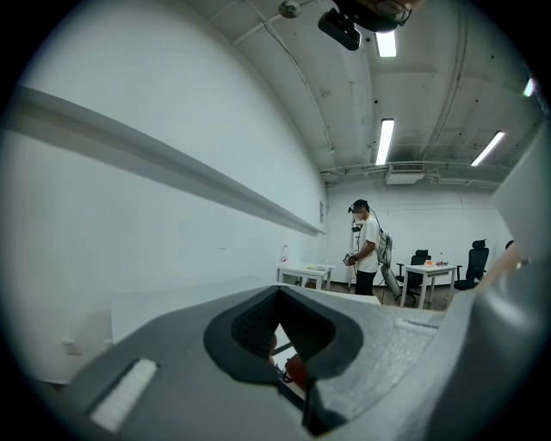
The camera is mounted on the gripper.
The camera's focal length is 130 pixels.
Which object, the spot at pixel 213,226 or the spot at pixel 175,283, has more distance to the camera? The spot at pixel 213,226
how far apart the spot at pixel 170,147 and the spot at pixel 381,152
No need to be exact. ~2893 mm
I want to know how far the spot at pixel 266,144 is from the camera. No need to be exact. ~1238 mm
Which one is more in the foreground, the spot at pixel 191,261 or the spot at pixel 381,152? The spot at pixel 191,261
Report the point-to-point distance between the spot at pixel 191,261 and the spot at pixel 286,207. No need to be exact. ~1151 mm
